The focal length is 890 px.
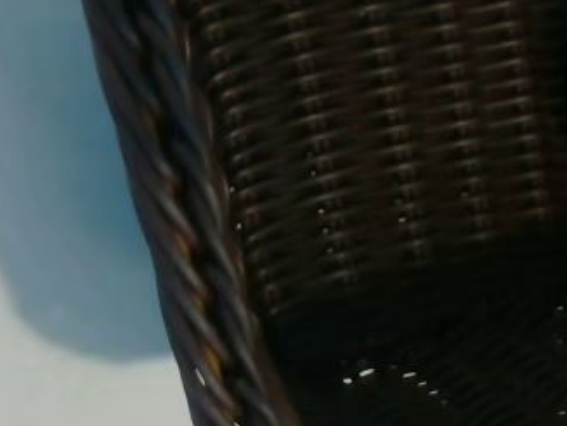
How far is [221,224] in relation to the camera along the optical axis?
19.6 centimetres

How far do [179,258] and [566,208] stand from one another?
0.511 feet

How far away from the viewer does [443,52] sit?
27.9 centimetres

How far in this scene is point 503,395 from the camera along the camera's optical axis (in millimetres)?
252

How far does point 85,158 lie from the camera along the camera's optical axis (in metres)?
0.268

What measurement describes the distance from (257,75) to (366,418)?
0.345ft

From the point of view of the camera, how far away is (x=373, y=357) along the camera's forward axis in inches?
11.17

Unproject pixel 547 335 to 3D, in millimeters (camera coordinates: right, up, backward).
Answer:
(83, -38, -277)

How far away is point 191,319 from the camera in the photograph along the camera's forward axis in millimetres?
195

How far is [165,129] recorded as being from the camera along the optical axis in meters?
0.190

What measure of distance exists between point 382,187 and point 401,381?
60mm

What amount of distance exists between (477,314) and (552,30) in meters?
0.095

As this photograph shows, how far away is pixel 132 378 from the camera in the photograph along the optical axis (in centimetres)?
28.3

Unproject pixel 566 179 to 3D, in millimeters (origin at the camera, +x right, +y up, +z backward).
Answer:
(94, 11, -295)

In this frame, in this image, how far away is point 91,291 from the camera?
27.4 centimetres

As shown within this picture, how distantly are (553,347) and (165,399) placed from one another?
0.123m

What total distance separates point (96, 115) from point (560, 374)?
15.5 cm

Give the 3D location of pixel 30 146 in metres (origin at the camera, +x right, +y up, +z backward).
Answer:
(-0.071, 0.019, -0.262)
